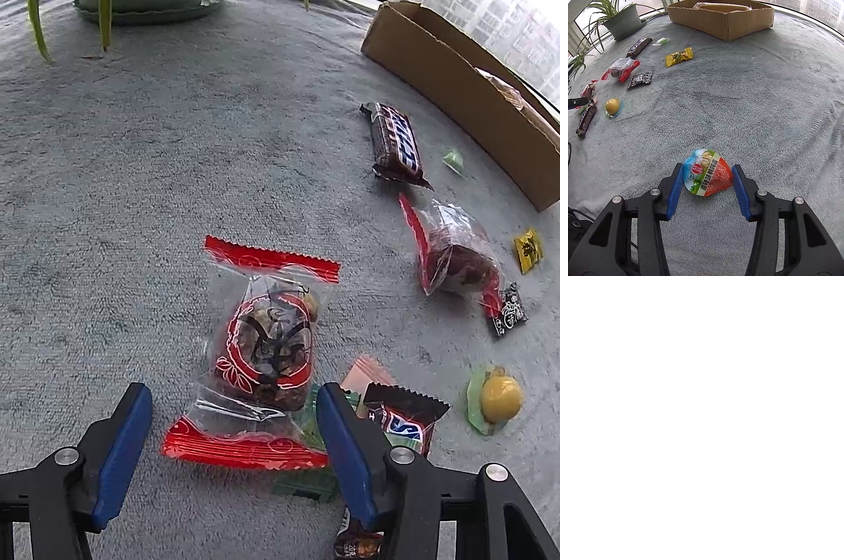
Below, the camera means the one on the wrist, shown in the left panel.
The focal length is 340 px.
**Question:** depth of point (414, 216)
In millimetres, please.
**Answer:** 161 millimetres.

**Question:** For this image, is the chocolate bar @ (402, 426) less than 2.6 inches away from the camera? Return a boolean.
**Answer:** False

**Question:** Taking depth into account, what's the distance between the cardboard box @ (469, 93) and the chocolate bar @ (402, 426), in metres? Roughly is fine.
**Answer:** 0.29 metres.

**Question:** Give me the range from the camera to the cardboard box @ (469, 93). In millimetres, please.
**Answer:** 246 millimetres.

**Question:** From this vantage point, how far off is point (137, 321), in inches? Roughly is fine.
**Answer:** 5 inches.

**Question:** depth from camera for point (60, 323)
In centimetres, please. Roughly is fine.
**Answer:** 11 centimetres.

